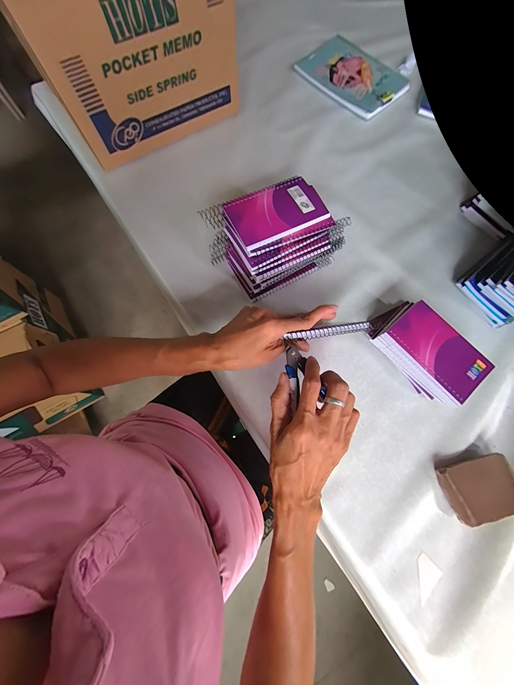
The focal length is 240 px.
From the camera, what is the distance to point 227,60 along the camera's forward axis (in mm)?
433

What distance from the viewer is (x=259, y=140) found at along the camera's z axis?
491 millimetres

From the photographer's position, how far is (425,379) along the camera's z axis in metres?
0.337

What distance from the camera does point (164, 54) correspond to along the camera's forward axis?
382mm

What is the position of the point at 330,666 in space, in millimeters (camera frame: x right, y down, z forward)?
(282, 1248, 939)

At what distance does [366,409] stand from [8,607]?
1.205 feet

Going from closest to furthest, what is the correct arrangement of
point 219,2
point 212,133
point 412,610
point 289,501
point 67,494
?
point 67,494 → point 289,501 → point 412,610 → point 219,2 → point 212,133

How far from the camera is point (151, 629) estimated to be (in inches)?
5.91

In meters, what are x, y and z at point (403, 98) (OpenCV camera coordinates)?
(0.326, -0.546, 0.544)

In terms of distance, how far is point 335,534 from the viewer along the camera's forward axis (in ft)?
1.023

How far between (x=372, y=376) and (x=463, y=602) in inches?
10.89

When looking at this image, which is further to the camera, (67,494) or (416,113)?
(416,113)

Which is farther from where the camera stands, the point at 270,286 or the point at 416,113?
the point at 416,113

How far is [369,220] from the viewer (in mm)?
461

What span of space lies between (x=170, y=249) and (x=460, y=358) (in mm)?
475

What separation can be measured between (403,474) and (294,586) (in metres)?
0.200

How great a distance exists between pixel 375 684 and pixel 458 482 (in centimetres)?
126.7

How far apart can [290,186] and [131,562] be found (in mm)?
450

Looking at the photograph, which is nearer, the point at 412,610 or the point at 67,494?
the point at 67,494

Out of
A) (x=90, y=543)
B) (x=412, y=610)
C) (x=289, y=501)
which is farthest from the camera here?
(x=412, y=610)

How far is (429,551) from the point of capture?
30.7 cm

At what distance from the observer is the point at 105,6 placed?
1.037 feet

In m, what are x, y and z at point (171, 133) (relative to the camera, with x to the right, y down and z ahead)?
(-0.169, -0.411, 0.479)
